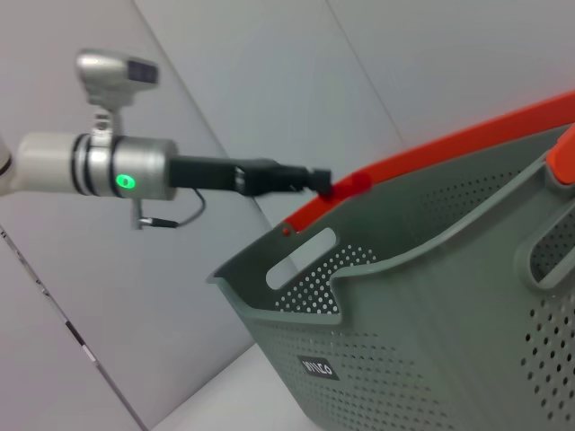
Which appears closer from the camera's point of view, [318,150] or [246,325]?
[246,325]

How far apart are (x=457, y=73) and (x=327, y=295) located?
297 mm

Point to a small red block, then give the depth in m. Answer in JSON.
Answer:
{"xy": [351, 184], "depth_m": 0.679}

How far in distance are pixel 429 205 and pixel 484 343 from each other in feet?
1.07

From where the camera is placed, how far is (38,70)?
0.85m

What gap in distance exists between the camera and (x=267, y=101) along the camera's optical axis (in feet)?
2.60

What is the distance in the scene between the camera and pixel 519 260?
1.021 ft

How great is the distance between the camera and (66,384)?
83.2cm

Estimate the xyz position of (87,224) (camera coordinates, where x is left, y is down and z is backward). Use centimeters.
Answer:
(32.4, 1.2, -86.4)

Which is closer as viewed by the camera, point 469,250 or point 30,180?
point 469,250

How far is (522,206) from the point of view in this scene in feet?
1.03

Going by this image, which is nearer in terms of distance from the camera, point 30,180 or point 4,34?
point 30,180

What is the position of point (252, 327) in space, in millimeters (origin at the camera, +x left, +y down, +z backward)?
(41, 110, -542)

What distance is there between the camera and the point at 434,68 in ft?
1.79

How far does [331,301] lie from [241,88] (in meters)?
0.36

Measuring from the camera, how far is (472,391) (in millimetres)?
320

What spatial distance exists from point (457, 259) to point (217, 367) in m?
0.70

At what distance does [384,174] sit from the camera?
655mm
